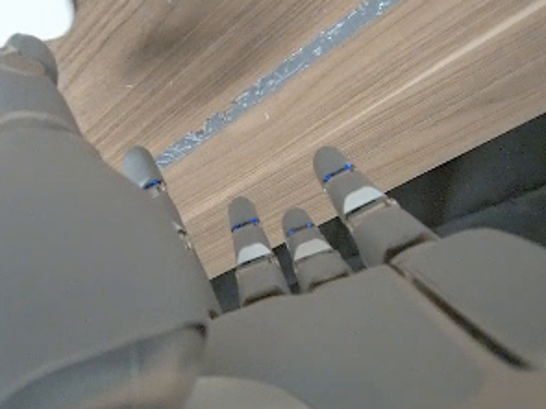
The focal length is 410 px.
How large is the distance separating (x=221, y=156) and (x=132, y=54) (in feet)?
0.43

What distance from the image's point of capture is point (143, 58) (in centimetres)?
24.7

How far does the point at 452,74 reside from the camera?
0.37 m

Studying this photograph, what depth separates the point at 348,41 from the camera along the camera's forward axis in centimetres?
29.8

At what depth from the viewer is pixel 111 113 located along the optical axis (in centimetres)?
27.5

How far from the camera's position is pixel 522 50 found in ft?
1.21

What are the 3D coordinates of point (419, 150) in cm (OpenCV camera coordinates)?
(14.1, -5.0, 45.8)

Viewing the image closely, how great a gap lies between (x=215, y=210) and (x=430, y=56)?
0.23 meters

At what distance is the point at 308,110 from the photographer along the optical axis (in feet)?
1.13

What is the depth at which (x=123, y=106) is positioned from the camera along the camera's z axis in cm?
27.4

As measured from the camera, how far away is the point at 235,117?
0.32 meters

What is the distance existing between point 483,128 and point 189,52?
1.065ft

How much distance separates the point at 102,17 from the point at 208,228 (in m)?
0.28

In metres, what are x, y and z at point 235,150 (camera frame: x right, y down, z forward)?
(-0.035, -0.043, 0.359)

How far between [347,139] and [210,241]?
0.20 meters

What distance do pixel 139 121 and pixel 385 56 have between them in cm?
18.5

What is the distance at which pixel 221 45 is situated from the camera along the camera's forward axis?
0.26 metres

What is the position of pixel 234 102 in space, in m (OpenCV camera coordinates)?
(-0.031, -0.070, 0.310)
